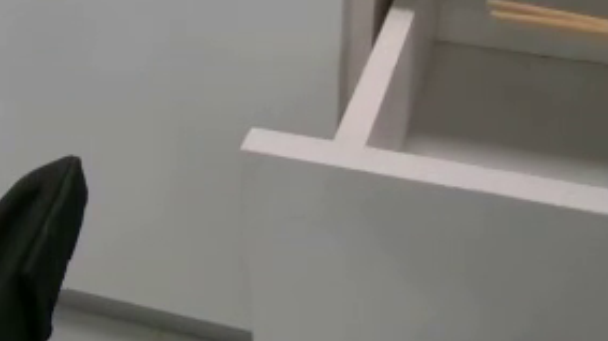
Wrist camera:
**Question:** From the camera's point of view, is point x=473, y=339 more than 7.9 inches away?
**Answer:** Yes.

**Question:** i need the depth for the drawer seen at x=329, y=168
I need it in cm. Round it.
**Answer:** The drawer seen at x=329, y=168 sits about 31 centimeters away.

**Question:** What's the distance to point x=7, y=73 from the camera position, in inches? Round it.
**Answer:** Close to 24 inches.

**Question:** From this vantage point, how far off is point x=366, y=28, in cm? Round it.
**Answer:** Maybe 51 centimeters.

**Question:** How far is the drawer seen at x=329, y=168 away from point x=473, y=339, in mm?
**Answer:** About 119 millimeters.

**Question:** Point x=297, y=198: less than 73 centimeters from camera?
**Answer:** Yes.

